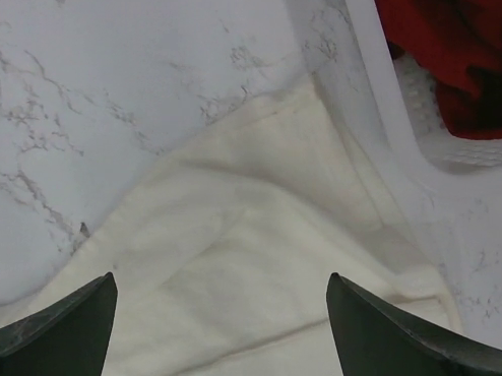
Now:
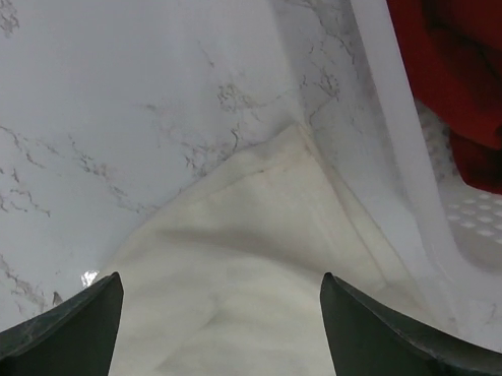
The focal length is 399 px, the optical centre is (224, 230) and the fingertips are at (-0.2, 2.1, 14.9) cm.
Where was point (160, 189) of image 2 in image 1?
[177, 134]
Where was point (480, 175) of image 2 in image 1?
[463, 125]
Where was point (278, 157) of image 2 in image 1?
[290, 98]
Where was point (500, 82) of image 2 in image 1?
[473, 34]
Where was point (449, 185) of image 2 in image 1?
[437, 136]
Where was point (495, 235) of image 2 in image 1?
[466, 160]
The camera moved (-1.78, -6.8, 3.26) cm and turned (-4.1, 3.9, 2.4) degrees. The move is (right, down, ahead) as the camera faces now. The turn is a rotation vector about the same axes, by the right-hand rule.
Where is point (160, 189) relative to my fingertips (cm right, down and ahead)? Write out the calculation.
Match in image 1: (177, 134)
Lens distortion: small
Corrected for the turn = (177, 134) rotated by (4.1, -3.9, -2.4) degrees = (143, 105)
Shift in y = 105 - 189 = -84 px
Pixels from centre = 105 - 230 = -125 px
Depth = (focal length * move down - pixels from centre * move ahead) / shift = (399 * (-6.8) - (-125) * 3.26) / (-84) = (-2713.2 - (-407.5)) / (-84) = -2305.7 / (-84) = 27.4 cm
Right of the camera = (x - centre x) * depth / focal length = (160 - 224) * 27.4 / 399 = -4.4 cm
Down from the camera = (y - centre y) * depth / focal length = (189 - 230) * 27.4 / 399 = -2.8 cm
Offset = (right, down, depth) - fingertips = (-4.4, -2.8, 27.4) - (-0.2, 2.1, 14.9) = (-4.2, -4.9, 12.5) cm
Between the fingers? no
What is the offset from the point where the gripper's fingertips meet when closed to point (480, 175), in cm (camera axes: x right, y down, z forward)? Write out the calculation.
Match in image 1: (463, 125)
Lens distortion: small
Corrected for the turn = (463, 125) rotated by (4.1, -3.9, -2.4) degrees = (427, 89)
Shift in y = 89 - 175 = -86 px
Pixels from centre = 89 - 230 = -141 px
Depth = (focal length * move down - pixels from centre * move ahead) / shift = (399 * (-6.8) - (-141) * 3.26) / (-86) = (-2713.2 - (-459.66)) / (-86) = -2253.54 / (-86) = 26.2 cm
Right of the camera ~ 17.0 cm
Down from the camera ~ -3.7 cm
Offset = (right, down, depth) - fingertips = (17.0, -3.7, 26.2) - (-0.2, 2.1, 14.9) = (17.2, -5.8, 11.3) cm
Between the fingers? no
